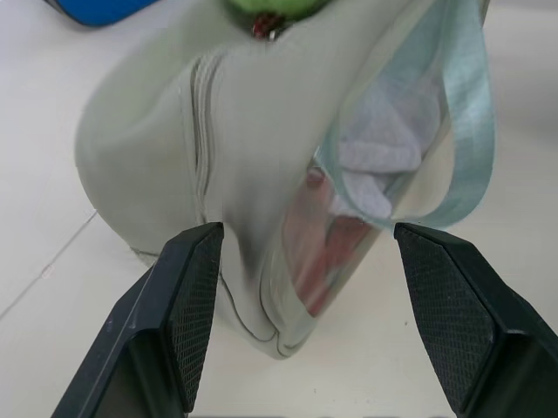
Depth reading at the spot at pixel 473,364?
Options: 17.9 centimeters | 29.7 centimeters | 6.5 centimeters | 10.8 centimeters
6.5 centimeters
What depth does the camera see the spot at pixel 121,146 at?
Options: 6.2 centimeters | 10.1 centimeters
10.1 centimeters
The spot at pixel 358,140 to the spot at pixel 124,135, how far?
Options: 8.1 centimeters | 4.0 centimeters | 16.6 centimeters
16.6 centimeters
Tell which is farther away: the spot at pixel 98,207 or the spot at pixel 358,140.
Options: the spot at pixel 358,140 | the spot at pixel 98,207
the spot at pixel 358,140
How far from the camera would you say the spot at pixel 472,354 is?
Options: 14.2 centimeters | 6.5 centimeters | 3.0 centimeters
6.5 centimeters
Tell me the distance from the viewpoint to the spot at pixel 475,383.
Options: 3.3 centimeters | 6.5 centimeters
6.5 centimeters
